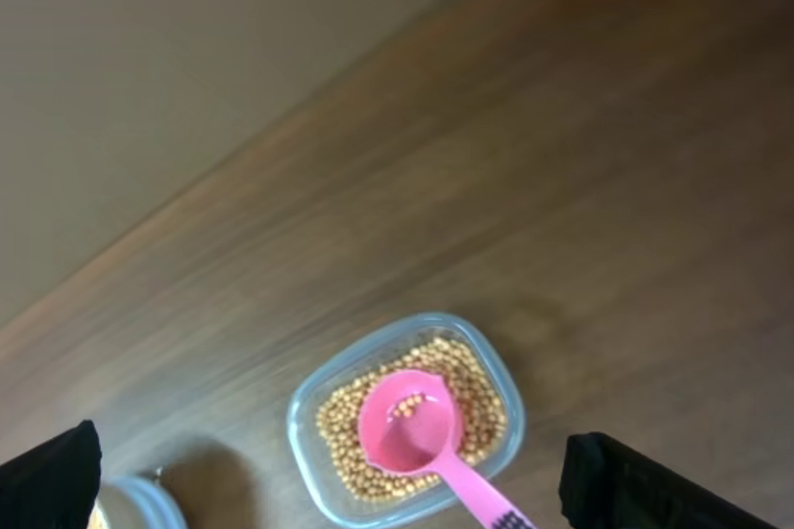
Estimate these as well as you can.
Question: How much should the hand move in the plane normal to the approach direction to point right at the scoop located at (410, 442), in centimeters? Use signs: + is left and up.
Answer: [-5.1, -19.5]

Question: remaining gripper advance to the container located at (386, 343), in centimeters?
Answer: 23.5

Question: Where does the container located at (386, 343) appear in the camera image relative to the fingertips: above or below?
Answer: above

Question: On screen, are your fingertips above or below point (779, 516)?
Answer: above

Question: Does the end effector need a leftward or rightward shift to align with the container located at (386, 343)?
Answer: right

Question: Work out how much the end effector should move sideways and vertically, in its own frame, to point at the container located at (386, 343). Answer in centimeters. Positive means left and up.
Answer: [-3.3, -12.5]

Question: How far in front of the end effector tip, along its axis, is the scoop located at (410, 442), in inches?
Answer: 8.2

